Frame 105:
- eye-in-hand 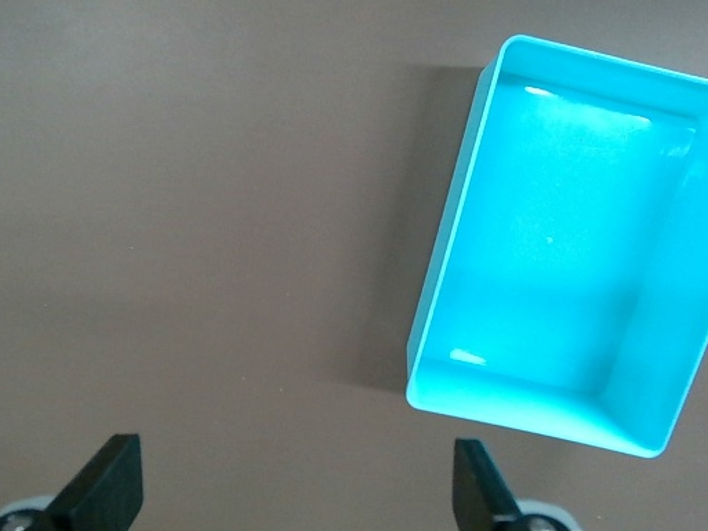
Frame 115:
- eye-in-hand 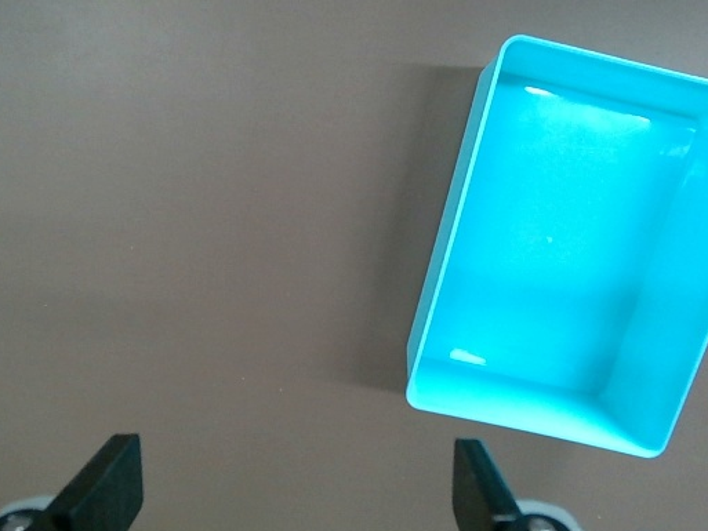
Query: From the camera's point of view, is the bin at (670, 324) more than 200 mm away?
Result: Yes
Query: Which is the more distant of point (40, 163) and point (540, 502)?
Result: Point (540, 502) sits farther back.
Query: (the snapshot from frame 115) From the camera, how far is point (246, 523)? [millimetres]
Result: Somewhere near 620 mm.
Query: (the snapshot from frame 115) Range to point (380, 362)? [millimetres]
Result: Maybe 574 mm.
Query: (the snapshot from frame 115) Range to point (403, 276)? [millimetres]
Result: Somewhere near 552 mm.
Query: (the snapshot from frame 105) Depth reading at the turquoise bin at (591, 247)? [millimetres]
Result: Approximately 548 mm.
